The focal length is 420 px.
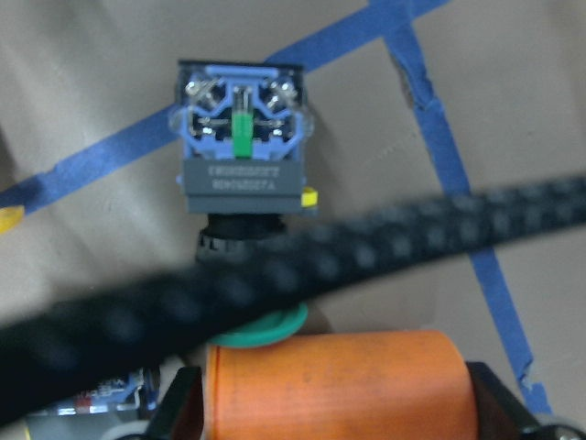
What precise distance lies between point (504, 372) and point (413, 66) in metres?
0.130

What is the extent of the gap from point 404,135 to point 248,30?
6.2 centimetres

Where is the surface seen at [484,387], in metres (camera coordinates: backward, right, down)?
(-0.126, 0.056, 0.049)

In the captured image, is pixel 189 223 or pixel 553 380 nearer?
pixel 189 223

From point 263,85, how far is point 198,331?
0.080 m

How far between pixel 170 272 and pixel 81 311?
3.0cm

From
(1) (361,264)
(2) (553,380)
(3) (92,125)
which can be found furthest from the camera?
(2) (553,380)

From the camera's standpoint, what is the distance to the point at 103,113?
0.438 ft

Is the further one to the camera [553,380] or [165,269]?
[553,380]

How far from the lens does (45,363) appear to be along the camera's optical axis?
123 mm

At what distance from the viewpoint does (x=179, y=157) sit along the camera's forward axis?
140 millimetres

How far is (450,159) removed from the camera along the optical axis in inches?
5.95

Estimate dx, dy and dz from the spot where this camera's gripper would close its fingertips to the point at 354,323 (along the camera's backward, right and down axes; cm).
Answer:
(-0.3, 1.0, -1.9)

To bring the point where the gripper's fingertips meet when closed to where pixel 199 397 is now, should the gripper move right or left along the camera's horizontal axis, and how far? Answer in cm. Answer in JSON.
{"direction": "left", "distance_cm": 4.4}

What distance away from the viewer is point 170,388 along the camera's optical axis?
0.129 meters

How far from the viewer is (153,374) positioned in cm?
14.0

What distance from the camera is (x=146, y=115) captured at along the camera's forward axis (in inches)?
5.34

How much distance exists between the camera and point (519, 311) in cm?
17.1

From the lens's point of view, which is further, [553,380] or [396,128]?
[553,380]

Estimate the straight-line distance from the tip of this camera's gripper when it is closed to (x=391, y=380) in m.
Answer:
0.038

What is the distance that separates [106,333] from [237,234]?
54mm

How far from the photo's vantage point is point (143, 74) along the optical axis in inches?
5.21

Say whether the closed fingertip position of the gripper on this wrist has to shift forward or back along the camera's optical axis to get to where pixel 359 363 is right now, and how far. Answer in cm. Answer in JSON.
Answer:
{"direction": "back", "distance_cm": 3.0}

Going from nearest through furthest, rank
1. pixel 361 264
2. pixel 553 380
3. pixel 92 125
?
pixel 92 125 < pixel 361 264 < pixel 553 380

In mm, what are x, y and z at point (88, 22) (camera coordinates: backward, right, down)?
(-127, -62, -60)

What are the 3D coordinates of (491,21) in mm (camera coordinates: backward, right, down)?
(-141, 65, -67)

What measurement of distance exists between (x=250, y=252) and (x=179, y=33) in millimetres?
71
